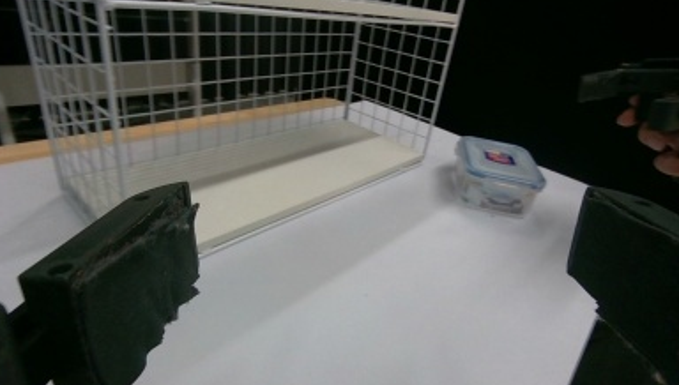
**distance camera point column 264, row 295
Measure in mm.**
286 mm.

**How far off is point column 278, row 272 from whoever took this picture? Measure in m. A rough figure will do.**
0.31 m.

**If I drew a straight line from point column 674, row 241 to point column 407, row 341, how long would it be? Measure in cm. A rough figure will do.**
22 cm.

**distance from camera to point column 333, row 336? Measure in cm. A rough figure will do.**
26 cm.

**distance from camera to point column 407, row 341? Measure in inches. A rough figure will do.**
11 in.

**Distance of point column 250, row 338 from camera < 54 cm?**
Yes.

